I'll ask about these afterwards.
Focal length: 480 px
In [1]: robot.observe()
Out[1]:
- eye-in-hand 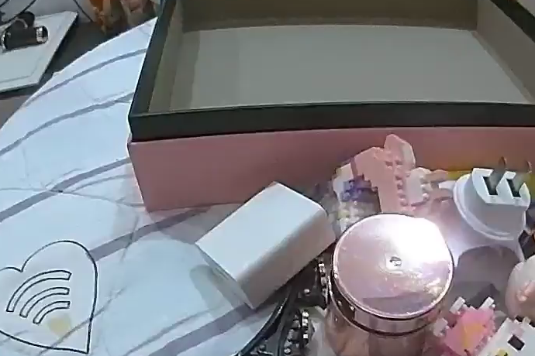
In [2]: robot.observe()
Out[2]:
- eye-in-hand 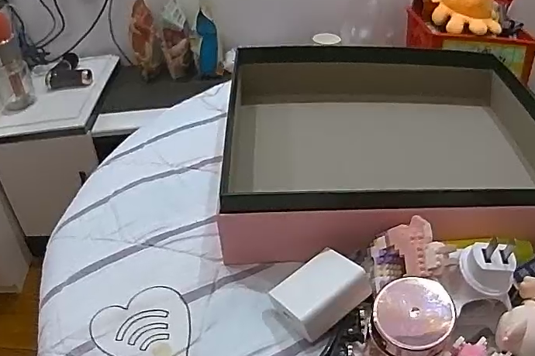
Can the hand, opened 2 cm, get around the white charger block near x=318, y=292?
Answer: No
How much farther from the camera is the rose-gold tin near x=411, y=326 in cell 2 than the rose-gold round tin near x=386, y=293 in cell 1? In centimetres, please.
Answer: 7.1 cm
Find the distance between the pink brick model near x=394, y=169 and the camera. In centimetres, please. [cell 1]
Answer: 20.2 cm
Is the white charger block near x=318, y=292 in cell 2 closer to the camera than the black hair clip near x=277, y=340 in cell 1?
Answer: No
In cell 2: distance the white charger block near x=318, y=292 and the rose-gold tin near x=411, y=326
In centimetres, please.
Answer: 6.4 cm
